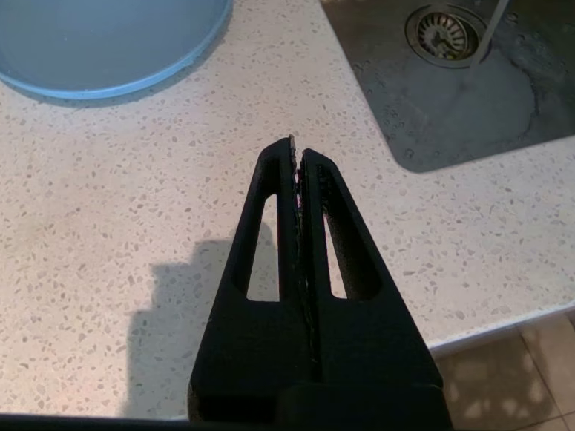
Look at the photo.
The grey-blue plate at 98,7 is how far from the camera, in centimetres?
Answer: 37.5 cm.
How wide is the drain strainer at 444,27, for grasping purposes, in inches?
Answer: 3.9 in.
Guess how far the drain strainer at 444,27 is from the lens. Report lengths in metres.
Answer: 0.655 m.
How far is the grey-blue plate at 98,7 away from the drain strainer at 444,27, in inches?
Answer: 19.1 in.
